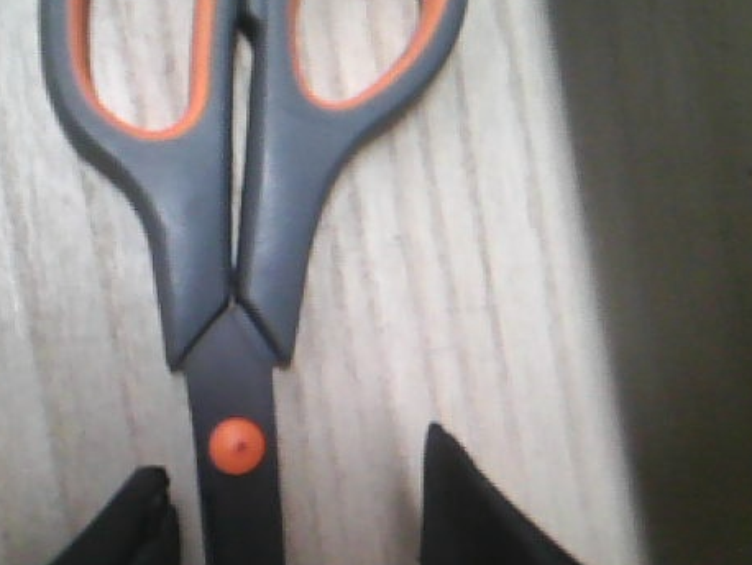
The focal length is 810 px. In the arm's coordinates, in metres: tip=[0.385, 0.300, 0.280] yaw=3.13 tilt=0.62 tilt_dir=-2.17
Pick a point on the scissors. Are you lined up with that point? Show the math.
Scissors: pixel (227, 307)
Spot straight below the gripper: (252, 505)
Offset right in the picture ≈ -0.004 m
Offset up in the picture ≈ 0.035 m
Picture right, in the arm's axes = (cos(yaw), sin(yaw)) = (cos(3.13), sin(3.13)) = (-1.000, 0.012)
Picture up, in the arm's axes = (-sin(yaw), cos(yaw)) = (-0.012, -1.000)
Move = offset right × picture right + offset up × picture up = -0.004 × (-1.000, 0.012) + 0.035 × (-0.012, -1.000) = (0.004, -0.035) m
Goal = tip + move = (0.385, 0.300) + (0.004, -0.035) = (0.389, 0.265) m
Length of the move = √(0.004² + (-0.035)²) = 0.035 m
Lined up (within 0.02 m)? 0.035 ≥ 0.02, so no
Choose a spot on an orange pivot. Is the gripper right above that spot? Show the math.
Orange pivot: pixel (238, 442)
Spot straight below the gripper: (252, 505)
Offset right in the picture ≈ -0.003 m
Offset up in the picture ≈ 0.011 m
Picture right, in the arm's axes = (cos(yaw), sin(yaw)) = (cos(3.13), sin(3.13)) = (-1.000, 0.012)
Picture up, in the arm's axes = (-sin(yaw), cos(yaw)) = (-0.012, -1.000)
Move = offset right × picture right + offset up × picture up = -0.003 × (-1.000, 0.012) + 0.011 × (-0.012, -1.000) = (0.003, -0.011) m
Goal = tip + move = (0.385, 0.300) + (0.003, -0.011) = (0.388, 0.289) m
Length of the move = √(0.003² + (-0.011)²) = 0.011 m
Lined up (within 0.02 m)? 0.011 < 0.02, so yes
